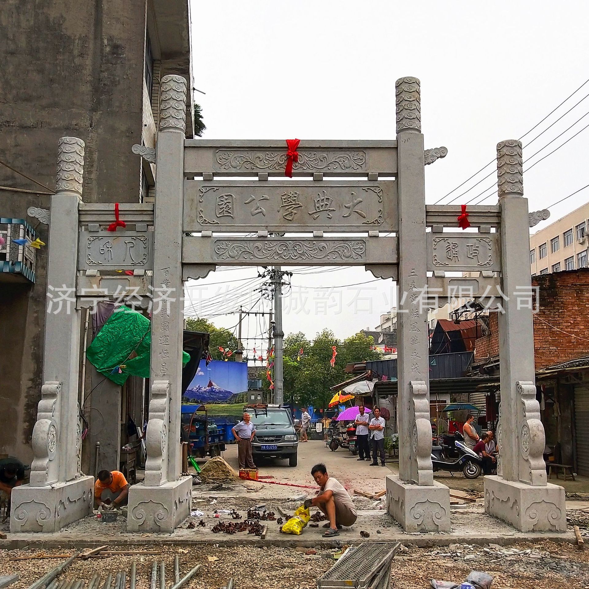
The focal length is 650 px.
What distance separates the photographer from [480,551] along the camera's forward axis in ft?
25.5

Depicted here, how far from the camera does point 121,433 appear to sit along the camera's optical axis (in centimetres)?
1380

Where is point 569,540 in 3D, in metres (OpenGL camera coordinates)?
(3.44, -3.08, -8.10)

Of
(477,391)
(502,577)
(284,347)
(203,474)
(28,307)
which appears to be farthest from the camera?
(284,347)

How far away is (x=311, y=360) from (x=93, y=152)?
35.7 meters

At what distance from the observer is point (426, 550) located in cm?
782

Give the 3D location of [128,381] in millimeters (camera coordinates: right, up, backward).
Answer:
(-3907, -2046, -15242)

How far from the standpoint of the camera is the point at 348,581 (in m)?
5.85

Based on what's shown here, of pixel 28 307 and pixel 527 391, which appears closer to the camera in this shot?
pixel 527 391

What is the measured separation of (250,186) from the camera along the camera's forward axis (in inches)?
380

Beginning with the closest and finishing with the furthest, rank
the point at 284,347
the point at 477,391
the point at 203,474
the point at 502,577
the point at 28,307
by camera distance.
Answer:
the point at 502,577
the point at 28,307
the point at 203,474
the point at 477,391
the point at 284,347

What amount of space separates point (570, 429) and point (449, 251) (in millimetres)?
8390

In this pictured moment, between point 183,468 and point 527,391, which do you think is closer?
point 527,391

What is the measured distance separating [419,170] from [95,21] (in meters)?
8.71

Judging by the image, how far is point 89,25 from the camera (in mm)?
14086

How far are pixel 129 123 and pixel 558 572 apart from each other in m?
11.5

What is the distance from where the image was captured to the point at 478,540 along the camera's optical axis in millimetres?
8055

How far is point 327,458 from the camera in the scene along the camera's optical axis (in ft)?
69.0

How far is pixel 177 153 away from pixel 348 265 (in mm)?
3027

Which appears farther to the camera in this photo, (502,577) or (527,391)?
(527,391)

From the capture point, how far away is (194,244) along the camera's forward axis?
9469mm

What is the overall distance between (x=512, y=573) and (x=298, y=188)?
19.0ft

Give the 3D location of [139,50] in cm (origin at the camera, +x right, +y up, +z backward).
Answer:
(-340, 534, -1419)
